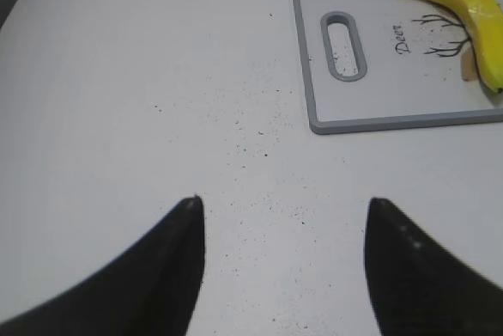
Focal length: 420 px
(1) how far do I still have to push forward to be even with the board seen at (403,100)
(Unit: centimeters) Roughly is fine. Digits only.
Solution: 30
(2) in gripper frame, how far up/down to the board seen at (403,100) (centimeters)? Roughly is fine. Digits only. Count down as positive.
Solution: 6
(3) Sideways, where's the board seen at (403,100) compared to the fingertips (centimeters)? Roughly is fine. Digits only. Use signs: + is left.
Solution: -12
